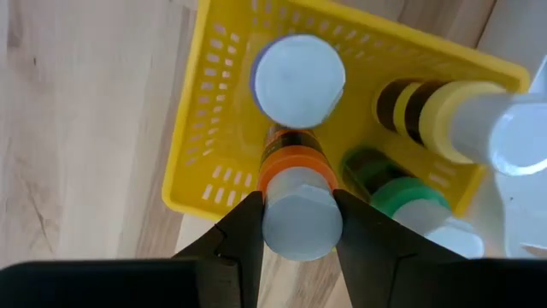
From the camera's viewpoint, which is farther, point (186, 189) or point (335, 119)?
point (335, 119)

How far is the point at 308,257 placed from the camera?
89 mm

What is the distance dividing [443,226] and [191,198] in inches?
4.54

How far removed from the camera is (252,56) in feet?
0.575

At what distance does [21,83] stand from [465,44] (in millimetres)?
288

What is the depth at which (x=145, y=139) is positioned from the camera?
0.624 ft

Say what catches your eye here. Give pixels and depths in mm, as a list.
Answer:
- orange paint bottle (298, 208): 85 mm
- white cap (298, 70): 80 mm
- yellow bottle (444, 109): 110 mm
- green-capped bottle (409, 198): 120 mm
- yellow basket (212, 128): 171 mm

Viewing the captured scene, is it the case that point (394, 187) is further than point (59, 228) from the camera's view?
No

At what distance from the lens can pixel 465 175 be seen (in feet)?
0.468

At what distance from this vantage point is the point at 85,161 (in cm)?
19.4

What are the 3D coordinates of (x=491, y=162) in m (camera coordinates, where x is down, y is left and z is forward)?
(0.002, -0.072, 0.091)

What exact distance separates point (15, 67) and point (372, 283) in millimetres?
236

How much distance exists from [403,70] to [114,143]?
19.4 centimetres

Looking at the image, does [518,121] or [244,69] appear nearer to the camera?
[518,121]

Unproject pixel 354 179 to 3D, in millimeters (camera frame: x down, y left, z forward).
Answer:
(13, -47, 164)

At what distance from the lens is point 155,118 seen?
0.186 meters

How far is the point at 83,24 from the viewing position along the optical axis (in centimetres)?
17.0

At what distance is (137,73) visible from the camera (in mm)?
178
